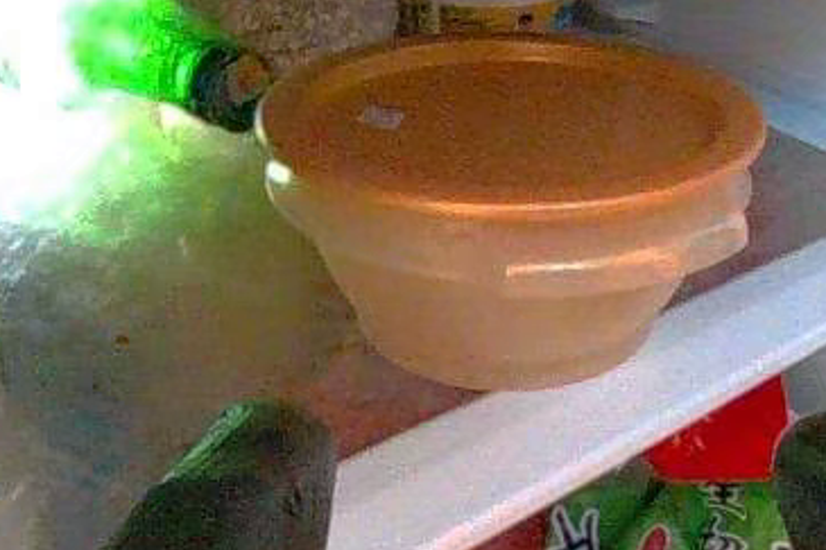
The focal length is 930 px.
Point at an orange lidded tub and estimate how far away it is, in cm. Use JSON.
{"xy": [514, 188], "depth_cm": 20.7}
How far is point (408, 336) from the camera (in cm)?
23.1
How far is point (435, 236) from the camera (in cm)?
20.4
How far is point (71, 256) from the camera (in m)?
0.298
